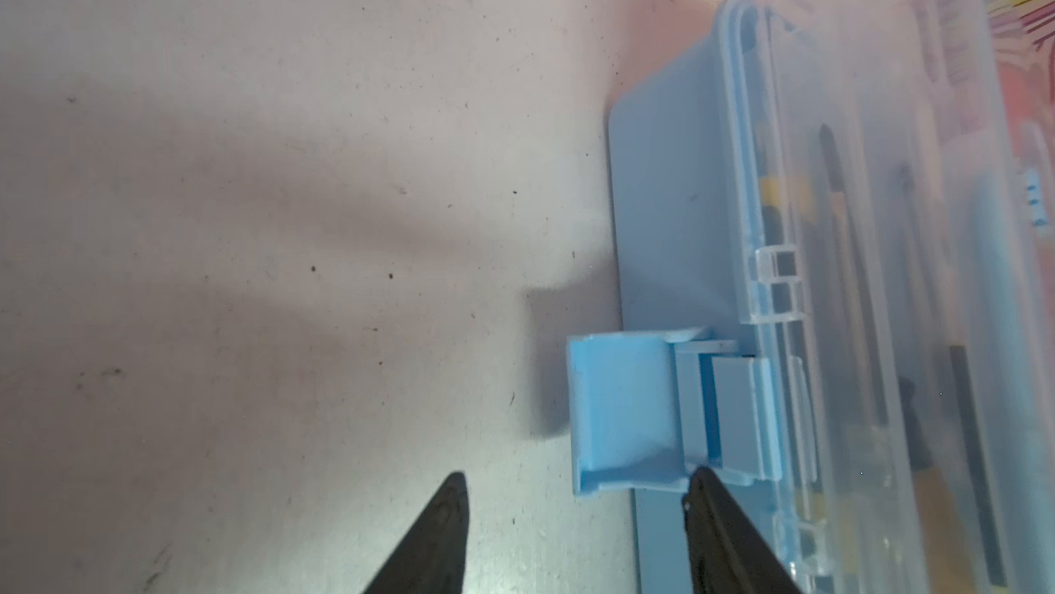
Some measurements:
At what distance from the camera does the blue latch near (x=673, y=404) appear? No need to be exact. Tell me briefly.

6 inches.

check: width of the blue latch near (x=673, y=404) < 5 inches?

yes

